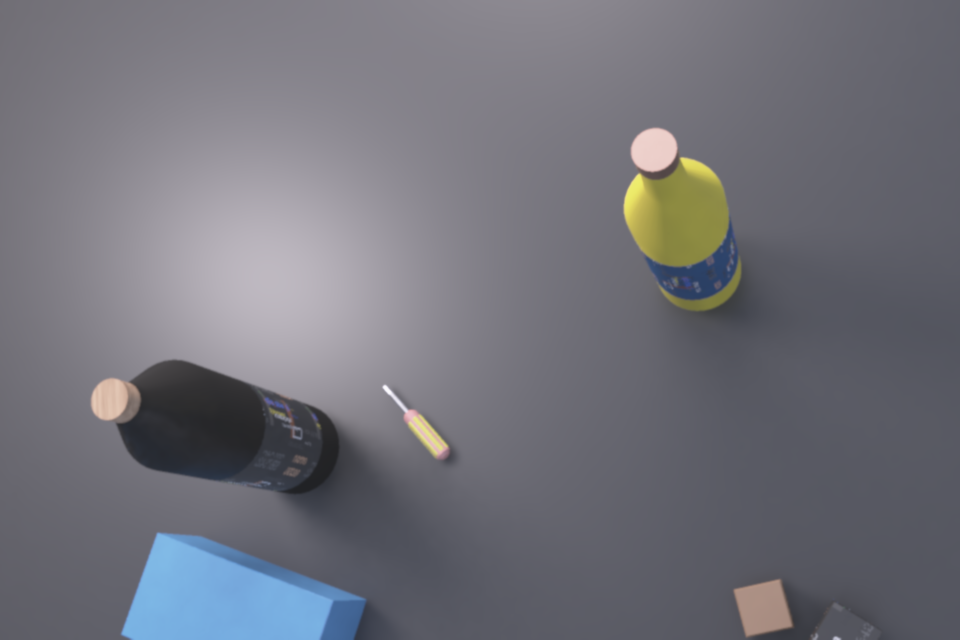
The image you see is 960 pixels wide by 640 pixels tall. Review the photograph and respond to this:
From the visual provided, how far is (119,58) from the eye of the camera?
1258mm

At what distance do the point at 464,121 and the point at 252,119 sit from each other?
9.39 inches

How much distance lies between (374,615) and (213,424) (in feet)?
0.921

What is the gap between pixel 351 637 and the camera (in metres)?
1.024

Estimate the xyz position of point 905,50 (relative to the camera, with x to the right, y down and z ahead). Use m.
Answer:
(0.384, -0.243, 1.008)

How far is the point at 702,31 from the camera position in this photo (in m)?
1.067

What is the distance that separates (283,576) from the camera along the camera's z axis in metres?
1.010

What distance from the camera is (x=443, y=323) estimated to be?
1.075m

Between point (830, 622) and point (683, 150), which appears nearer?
point (830, 622)

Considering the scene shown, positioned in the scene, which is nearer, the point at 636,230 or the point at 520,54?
the point at 636,230

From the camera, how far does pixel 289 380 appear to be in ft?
3.635

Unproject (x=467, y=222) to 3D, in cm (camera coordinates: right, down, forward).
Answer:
(-1.2, -9.5, 109.2)

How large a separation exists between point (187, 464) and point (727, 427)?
1.503 ft

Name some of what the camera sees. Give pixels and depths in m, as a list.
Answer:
- cube [764,608]: 0.900 m
- bottle [219,428]: 0.862 m

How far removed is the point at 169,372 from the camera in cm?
85.3

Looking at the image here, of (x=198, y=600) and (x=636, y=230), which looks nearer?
(x=636, y=230)

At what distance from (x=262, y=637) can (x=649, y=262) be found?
0.465 meters

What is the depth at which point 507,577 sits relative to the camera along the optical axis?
1.003 m
